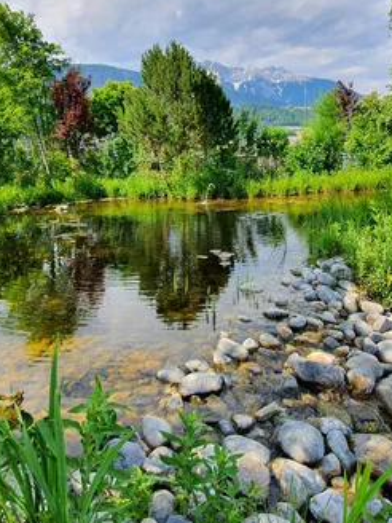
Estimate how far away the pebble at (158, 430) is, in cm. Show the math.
Edges: (156, 415), (156, 447)
Actual size ≈ 17.9 cm
Apparent size = 447 − 415 = 32 px
Focal length ≈ 380 px
Depth = focal length × actual size ÷ apparent size = 380 × 17.9 ÷ 32 = 212.6 cm
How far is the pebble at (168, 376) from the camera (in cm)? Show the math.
Edges: (155, 375), (185, 375)
Actual size ≈ 22.3 cm
Apparent size = 185 − 155 = 30 px
Depth = focal length × actual size ÷ apparent size = 380 × 22.3 ÷ 30 = 282.5 cm
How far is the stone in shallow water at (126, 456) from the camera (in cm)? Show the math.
Edges: (109, 446), (143, 446)
Actual size ≈ 17.1 cm
Apparent size = 143 − 109 = 34 px
Depth = focal length × actual size ÷ apparent size = 380 × 17.1 ÷ 34 = 191.1 cm
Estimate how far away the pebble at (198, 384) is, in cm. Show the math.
Edges: (177, 386), (224, 380)
Actual size ≈ 32.3 cm
Apparent size = √((224 − 177)² + (386 − 380)²) = 47 px
Depth = focal length × actual size ÷ apparent size = 380 × 32.3 ÷ 47 = 261.1 cm
